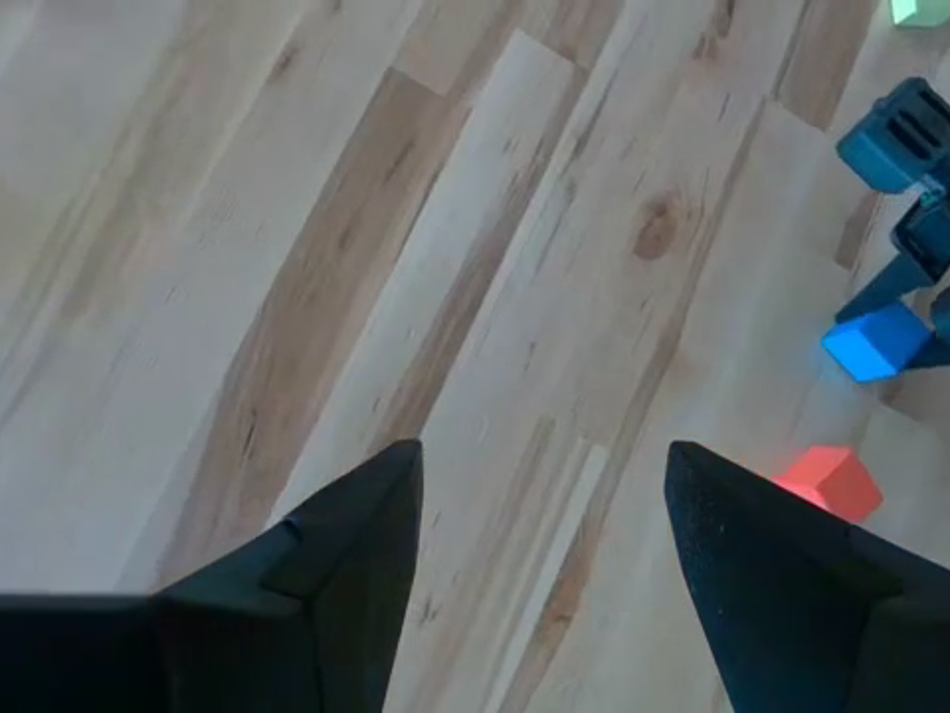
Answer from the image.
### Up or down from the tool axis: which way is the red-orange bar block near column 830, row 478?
down

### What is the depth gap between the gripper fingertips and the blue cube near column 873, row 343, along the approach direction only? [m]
0.199 metres

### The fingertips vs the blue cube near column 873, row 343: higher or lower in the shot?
lower

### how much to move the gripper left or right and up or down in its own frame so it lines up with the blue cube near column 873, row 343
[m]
0.173 metres to the right; 0.042 metres down

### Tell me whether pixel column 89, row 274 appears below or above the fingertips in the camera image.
above

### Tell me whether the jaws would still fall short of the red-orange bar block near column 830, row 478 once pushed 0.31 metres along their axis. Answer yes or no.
no

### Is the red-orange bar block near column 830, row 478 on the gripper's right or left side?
right

